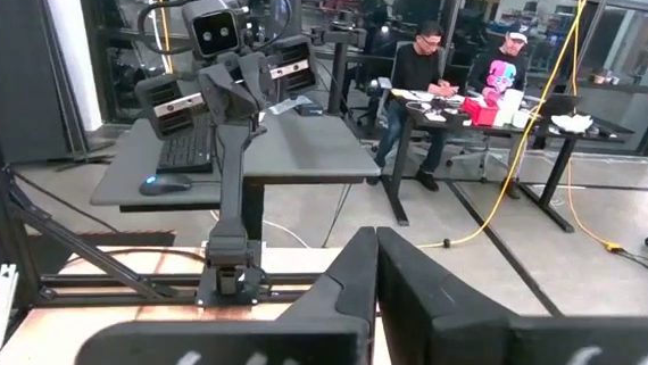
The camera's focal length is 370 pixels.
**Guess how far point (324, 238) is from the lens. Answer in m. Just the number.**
2.594

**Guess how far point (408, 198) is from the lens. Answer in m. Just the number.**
3.219

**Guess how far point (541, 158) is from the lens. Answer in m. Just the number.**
4.406

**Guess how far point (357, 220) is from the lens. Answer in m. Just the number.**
2.827

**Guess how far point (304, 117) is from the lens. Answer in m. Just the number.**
1.512

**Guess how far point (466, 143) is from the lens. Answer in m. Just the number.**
3.979

